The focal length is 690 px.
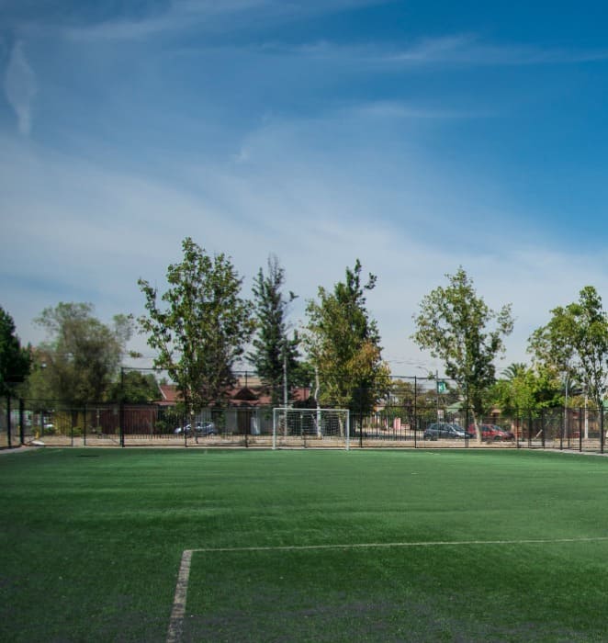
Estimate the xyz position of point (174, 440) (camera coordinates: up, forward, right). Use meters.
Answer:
(-6.04, 35.03, -6.55)

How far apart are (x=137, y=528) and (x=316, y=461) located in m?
14.2

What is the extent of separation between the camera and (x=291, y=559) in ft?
22.4

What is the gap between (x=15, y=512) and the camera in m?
9.52

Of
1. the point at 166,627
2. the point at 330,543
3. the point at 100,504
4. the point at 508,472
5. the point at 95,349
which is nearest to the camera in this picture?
the point at 166,627

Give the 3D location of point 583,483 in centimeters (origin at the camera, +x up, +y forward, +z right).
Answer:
(-351, 1495, 605)

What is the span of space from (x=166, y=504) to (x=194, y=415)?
27226mm

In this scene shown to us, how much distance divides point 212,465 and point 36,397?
39342mm

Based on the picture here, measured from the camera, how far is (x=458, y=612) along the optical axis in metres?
5.27

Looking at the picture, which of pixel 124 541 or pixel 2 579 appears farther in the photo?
pixel 124 541

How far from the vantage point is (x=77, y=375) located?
53469mm

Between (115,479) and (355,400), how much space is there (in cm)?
2994

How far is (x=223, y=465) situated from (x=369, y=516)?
10576 mm

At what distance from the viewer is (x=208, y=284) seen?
41125 mm

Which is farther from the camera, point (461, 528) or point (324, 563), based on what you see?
point (461, 528)

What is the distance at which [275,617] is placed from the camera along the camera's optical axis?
5082 mm

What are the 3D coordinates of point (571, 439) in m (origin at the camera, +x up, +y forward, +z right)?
(-6.16, 36.03, 13.97)

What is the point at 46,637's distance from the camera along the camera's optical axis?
15.2 ft

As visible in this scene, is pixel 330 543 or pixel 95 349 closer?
pixel 330 543

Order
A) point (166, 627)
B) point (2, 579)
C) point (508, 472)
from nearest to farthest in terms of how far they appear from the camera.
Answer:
1. point (166, 627)
2. point (2, 579)
3. point (508, 472)

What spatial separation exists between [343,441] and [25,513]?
27.6 meters

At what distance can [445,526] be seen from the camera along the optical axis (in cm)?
873

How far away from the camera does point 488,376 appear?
1567 inches
